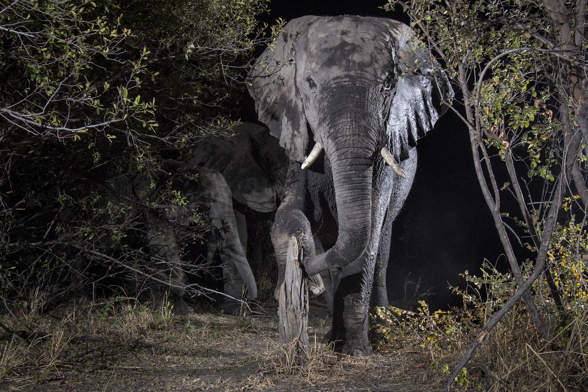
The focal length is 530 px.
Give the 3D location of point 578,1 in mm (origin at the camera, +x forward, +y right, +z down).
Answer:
(3742, 2019, -1381)

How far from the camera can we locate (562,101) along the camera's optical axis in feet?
13.5

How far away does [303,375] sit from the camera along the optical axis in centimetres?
423

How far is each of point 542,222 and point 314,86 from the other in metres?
2.56

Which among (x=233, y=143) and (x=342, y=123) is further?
(x=233, y=143)

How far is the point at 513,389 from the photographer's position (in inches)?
132

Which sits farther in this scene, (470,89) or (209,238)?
(470,89)

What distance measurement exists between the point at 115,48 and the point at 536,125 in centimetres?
438

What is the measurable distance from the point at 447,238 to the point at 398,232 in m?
1.51

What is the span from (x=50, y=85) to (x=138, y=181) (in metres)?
3.13

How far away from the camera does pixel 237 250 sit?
7914mm

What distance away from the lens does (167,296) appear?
6.77 meters

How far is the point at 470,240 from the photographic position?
41.2ft

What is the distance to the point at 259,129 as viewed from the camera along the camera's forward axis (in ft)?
30.8

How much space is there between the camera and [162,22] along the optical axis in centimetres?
605

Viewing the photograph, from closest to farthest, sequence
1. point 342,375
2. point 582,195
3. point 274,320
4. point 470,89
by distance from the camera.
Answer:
point 582,195
point 342,375
point 274,320
point 470,89

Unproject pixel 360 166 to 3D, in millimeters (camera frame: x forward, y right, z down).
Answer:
(4891, 621, -278)

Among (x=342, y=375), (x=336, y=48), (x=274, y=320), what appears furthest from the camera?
(x=274, y=320)

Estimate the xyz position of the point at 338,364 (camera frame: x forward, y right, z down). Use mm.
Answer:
(4590, 390, 1464)

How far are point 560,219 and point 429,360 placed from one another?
7.77 meters

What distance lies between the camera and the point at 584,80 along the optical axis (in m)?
3.69

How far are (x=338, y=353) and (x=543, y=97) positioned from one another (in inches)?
113

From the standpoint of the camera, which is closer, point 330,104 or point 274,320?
point 330,104
